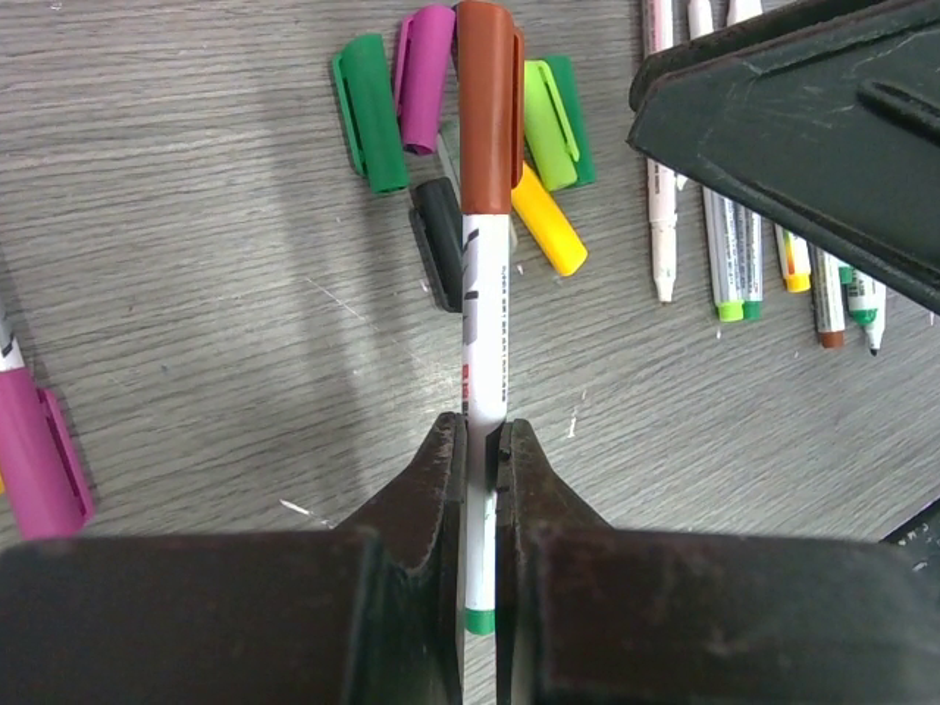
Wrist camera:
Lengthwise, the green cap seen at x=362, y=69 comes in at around 4cm.
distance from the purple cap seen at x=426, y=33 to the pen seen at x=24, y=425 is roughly 14cm
